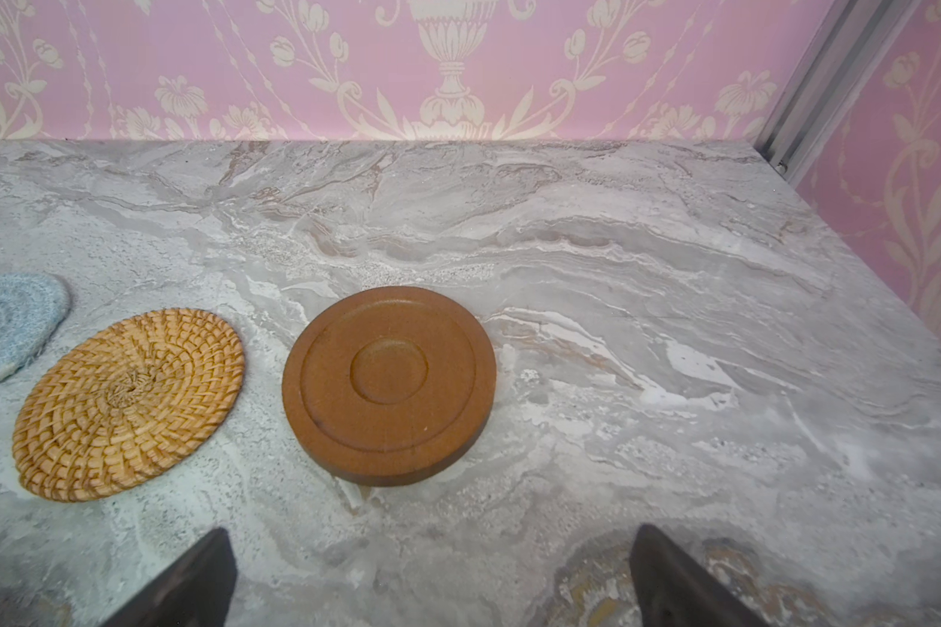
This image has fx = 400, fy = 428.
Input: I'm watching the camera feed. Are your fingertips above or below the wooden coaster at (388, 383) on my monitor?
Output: below
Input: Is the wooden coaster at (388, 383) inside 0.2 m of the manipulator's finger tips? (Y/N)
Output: Y
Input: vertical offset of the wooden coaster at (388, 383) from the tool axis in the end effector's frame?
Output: 0.035 m down
